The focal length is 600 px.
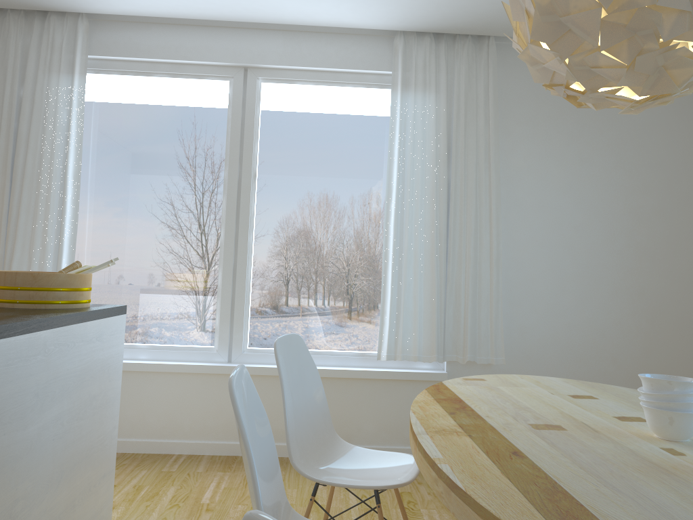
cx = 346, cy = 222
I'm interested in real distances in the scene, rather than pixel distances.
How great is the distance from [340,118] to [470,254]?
4.04 feet

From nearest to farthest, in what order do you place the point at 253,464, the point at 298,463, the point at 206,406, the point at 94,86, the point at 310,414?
1. the point at 253,464
2. the point at 298,463
3. the point at 310,414
4. the point at 206,406
5. the point at 94,86

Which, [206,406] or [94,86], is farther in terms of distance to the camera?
[94,86]

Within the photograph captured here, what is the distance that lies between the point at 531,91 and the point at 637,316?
161 centimetres

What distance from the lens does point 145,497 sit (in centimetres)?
293

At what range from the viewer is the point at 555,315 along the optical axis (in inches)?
151

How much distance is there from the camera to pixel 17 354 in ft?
5.70

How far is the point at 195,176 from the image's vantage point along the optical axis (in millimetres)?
3899

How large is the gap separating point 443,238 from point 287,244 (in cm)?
100

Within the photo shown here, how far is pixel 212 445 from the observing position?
366cm

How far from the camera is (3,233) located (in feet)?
11.9

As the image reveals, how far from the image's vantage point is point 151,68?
154 inches

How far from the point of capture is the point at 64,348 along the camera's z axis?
2062 mm

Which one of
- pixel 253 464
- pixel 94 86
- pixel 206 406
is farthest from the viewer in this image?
pixel 94 86

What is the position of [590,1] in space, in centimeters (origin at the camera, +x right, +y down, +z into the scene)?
(57, -51, 139)

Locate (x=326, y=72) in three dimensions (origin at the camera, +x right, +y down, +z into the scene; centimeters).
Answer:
(-13, -99, 397)

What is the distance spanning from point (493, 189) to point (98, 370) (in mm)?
2522

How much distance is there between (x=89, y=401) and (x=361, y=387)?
5.98ft

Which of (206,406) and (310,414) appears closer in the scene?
(310,414)

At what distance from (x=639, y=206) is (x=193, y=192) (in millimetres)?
2917

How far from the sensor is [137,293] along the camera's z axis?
12.5 feet

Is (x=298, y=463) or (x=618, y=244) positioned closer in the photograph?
(x=298, y=463)

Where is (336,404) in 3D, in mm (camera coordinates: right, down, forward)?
(-61, 1133, 3722)
